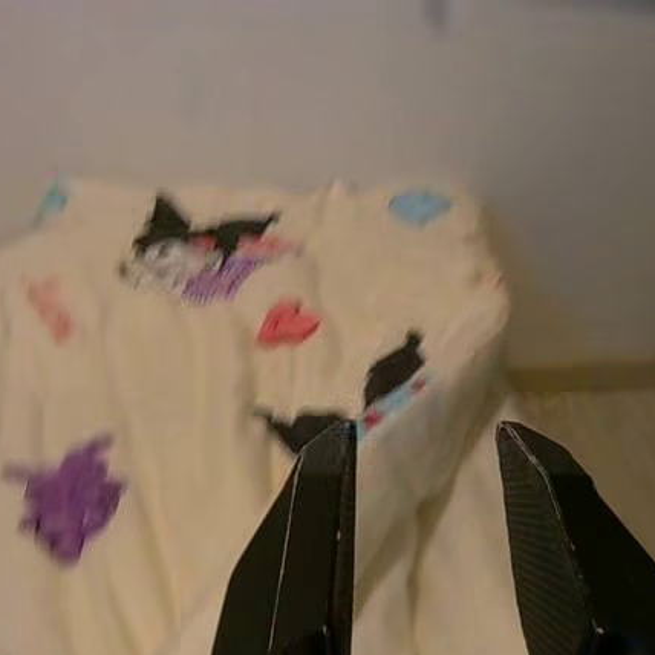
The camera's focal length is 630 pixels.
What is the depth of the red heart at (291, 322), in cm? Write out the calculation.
Real span ≈ 6.1 cm
Endpoints: (263, 322), (320, 322)
Apparent span = 320 − 263 = 57 px
Depth = focal length × real span / apparent span = 630 × 6.1 / 57 = 67.4 cm
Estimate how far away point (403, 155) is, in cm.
93.5
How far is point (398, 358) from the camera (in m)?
0.571
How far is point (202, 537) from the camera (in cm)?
42.4
